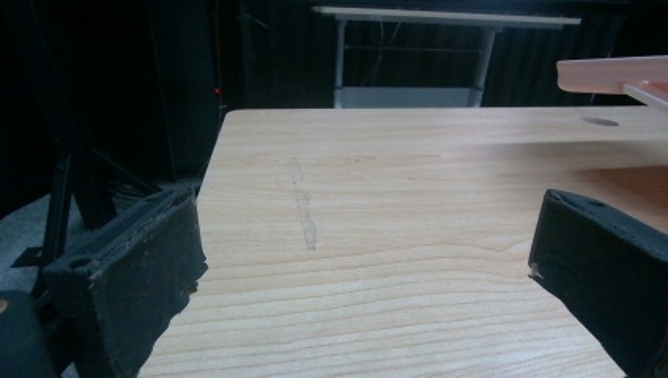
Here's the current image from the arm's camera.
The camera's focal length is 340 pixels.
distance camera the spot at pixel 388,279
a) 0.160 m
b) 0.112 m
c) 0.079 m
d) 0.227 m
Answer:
d
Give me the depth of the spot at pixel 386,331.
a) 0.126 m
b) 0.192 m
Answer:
b
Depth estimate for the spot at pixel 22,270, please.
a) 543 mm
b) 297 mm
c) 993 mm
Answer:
c
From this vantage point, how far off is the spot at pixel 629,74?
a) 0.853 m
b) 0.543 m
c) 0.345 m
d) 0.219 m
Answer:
c
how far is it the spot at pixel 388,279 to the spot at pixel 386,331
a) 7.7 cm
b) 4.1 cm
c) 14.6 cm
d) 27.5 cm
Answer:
b
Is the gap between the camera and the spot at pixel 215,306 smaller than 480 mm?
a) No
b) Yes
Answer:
b
